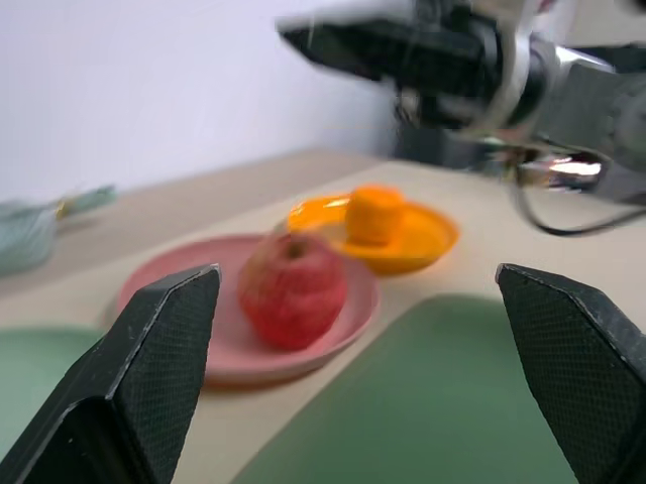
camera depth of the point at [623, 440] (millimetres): 61
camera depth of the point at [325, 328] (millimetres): 279
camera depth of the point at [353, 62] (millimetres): 170
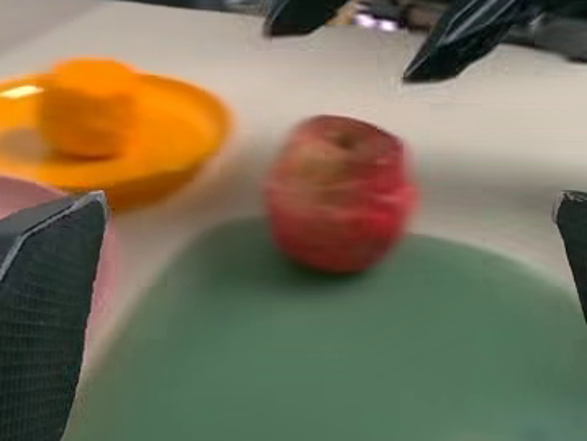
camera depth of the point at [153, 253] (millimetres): 336
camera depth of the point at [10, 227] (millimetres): 77
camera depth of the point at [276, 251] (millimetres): 343
